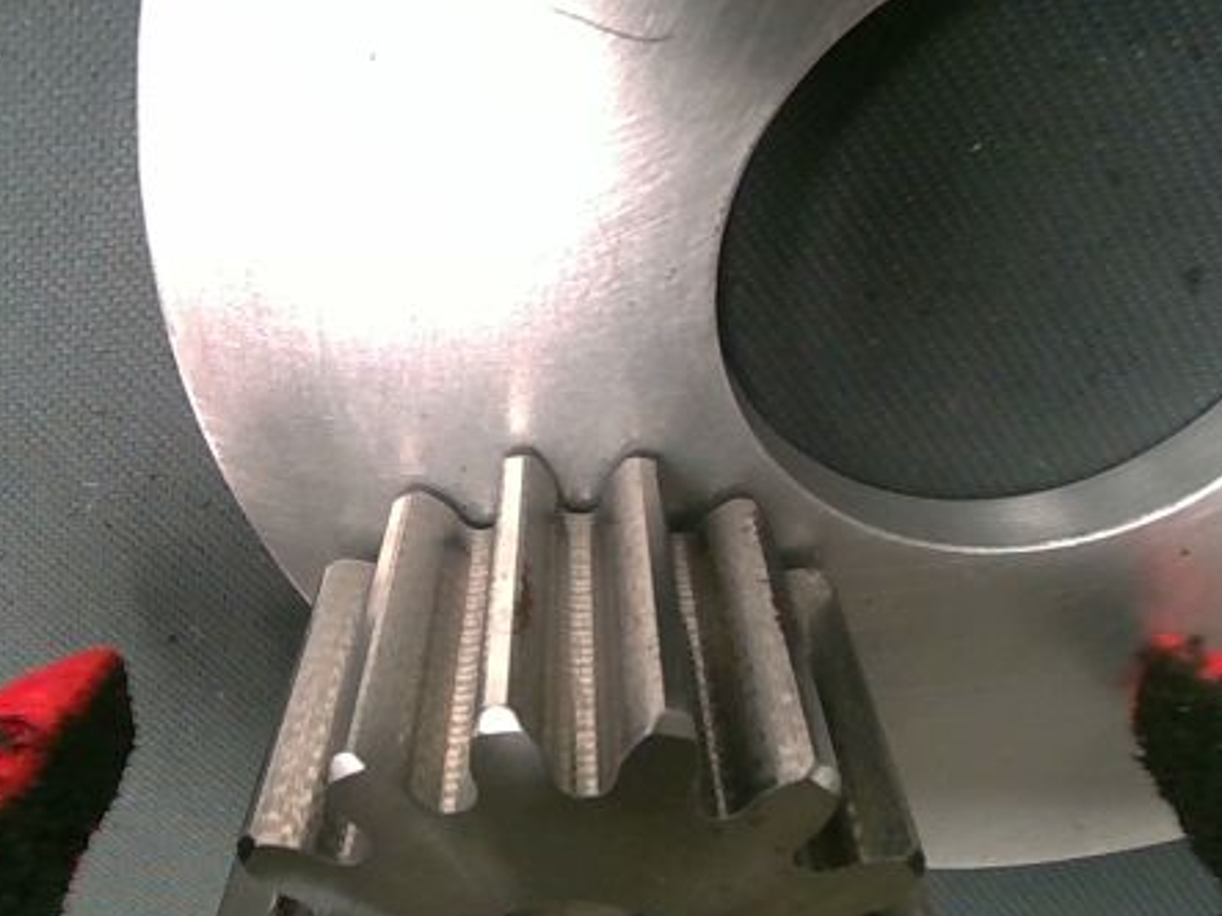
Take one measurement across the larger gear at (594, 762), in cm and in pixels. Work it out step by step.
Actual size ≈ 4.3 cm
Edges: (268, 762), (886, 762)
Apparent size = 886 - 268 = 618 px
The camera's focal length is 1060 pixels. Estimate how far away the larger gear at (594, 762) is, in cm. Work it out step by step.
Distance = focal length × actual size / apparent size = 1060 × 4.3 / 618 = 7.4 cm
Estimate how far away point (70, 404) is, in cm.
9.6
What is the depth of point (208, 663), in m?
0.112
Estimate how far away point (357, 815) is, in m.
0.068
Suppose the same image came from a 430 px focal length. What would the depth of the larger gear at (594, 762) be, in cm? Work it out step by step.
Distance = focal length × actual size / apparent size = 430 × 4.3 / 618 = 3.0 cm
